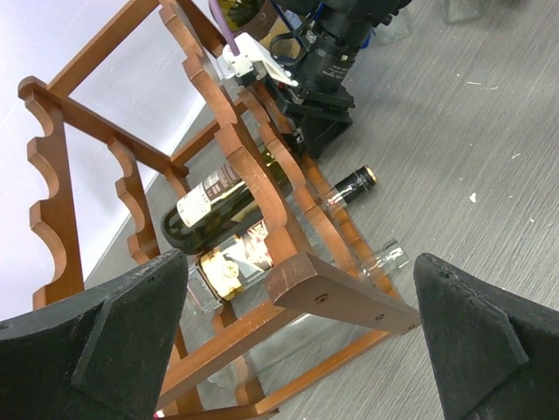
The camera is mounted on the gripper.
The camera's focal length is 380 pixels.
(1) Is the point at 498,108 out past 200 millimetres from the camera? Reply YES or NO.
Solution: YES
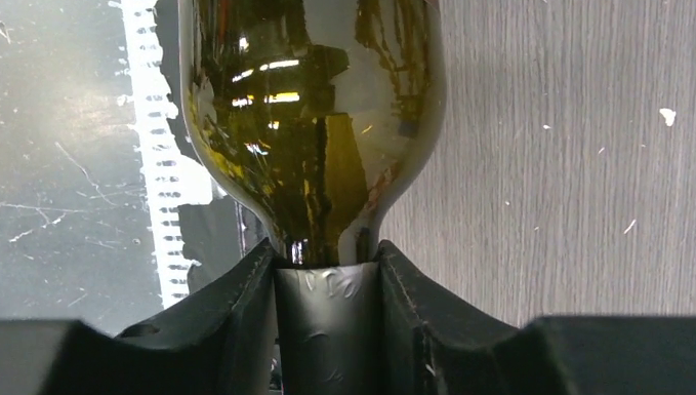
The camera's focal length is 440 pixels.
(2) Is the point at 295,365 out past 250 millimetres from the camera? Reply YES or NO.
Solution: NO
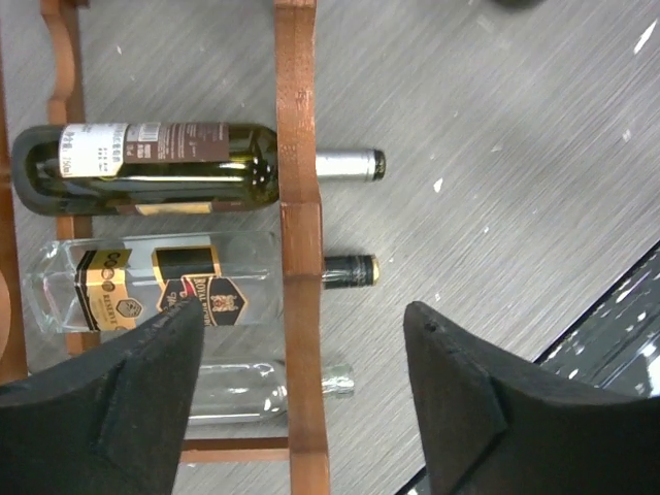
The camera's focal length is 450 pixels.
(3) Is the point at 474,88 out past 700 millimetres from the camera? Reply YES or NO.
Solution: NO
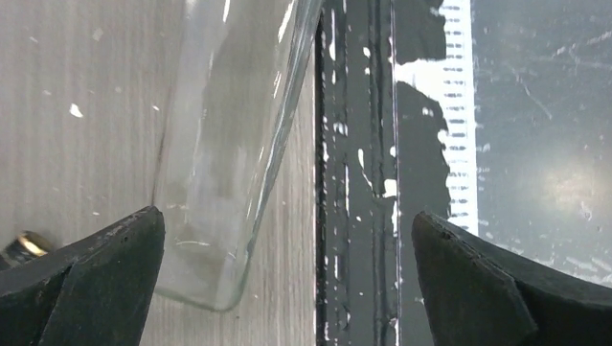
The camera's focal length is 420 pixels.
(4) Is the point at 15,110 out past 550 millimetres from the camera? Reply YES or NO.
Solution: NO
